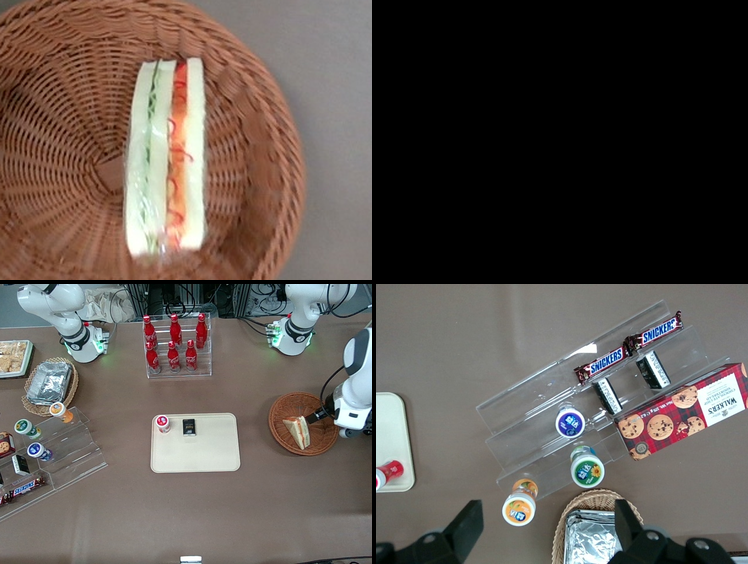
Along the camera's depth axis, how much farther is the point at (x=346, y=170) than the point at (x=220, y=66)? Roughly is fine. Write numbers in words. Five centimetres.
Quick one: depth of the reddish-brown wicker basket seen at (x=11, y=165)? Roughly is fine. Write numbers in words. Forty centimetres.
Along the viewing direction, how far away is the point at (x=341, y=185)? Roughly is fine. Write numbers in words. Forty centimetres.
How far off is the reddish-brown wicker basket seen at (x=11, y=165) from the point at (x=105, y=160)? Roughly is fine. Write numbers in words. Eight centimetres.
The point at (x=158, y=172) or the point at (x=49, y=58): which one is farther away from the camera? The point at (x=49, y=58).
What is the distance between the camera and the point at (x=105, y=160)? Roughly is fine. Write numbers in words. Forty centimetres.
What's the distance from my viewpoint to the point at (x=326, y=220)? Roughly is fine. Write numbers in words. Forty-one centimetres.
